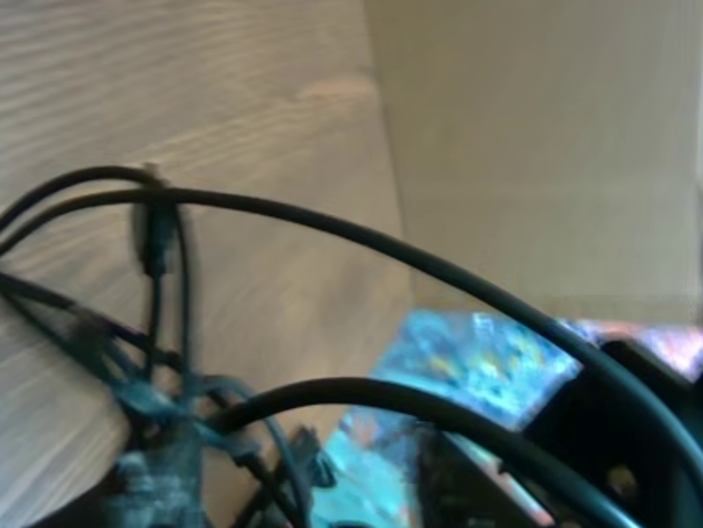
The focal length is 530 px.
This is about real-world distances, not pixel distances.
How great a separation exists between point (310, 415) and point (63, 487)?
34.0cm

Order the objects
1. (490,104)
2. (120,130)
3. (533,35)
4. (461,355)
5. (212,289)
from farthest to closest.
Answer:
(461,355)
(490,104)
(533,35)
(212,289)
(120,130)

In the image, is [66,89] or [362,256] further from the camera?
[362,256]

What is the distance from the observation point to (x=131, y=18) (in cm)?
40.7

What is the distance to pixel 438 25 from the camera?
77.6 centimetres

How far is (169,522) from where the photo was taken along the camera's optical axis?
0.075m

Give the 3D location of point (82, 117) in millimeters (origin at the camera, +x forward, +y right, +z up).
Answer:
(369, -195, 106)

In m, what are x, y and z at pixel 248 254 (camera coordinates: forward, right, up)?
(0.546, -0.107, 0.009)

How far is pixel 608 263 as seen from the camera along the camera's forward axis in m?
0.838

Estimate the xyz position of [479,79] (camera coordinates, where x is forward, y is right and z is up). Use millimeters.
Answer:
(790, 186, 270)

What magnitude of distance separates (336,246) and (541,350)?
0.464 metres

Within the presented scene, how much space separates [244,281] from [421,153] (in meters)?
0.438

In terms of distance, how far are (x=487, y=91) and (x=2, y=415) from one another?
2.369 ft

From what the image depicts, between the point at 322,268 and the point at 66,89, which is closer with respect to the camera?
the point at 66,89

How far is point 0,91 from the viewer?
31.6 centimetres

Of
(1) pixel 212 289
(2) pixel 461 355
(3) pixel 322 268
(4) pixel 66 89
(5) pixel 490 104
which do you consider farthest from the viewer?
(2) pixel 461 355

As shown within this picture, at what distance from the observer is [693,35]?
68.4 centimetres

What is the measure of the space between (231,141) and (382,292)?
41.4 cm

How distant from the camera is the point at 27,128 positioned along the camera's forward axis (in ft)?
1.089

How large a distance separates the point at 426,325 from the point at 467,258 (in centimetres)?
18.9

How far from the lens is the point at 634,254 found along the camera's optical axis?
32.28 inches

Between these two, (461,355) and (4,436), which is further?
(461,355)

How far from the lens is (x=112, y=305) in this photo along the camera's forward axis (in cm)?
39.6
